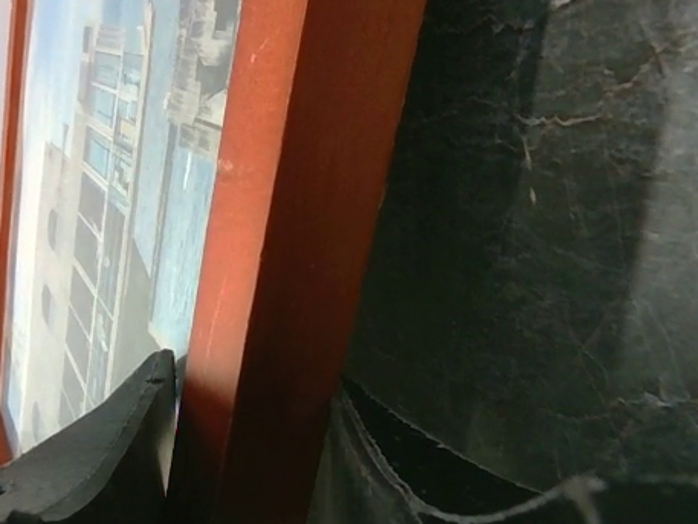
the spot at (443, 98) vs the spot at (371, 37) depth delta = 3.7 cm
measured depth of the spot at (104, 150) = 23.1 cm
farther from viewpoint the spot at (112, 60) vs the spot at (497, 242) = the spot at (112, 60)
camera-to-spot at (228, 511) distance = 11.0 cm
